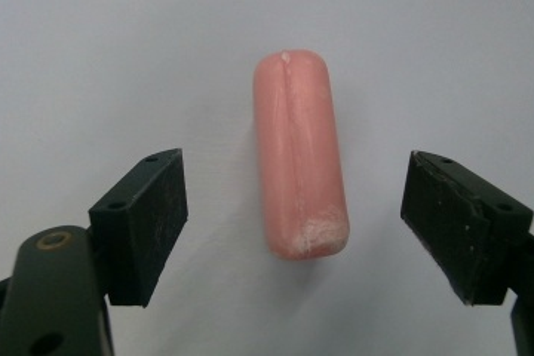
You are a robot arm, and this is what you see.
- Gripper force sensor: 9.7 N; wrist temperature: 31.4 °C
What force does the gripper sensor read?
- 9.7 N
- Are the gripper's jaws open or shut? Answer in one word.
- Open
- Guess the length of the pink sausage located at (300, 152). Give it in cm. Use a full sentence.
- The actual length of the pink sausage located at (300, 152) is close to 7.6 cm.
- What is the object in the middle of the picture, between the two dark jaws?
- It is a pink, sausage-shaped object.
- How broad is the pink sausage located at (300, 152)? Give it in cm. Use a full sentence.
- Width-wise, the pink sausage located at (300, 152) comes in at 2.9 cm.
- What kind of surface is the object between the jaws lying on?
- A plain, pale grey surface
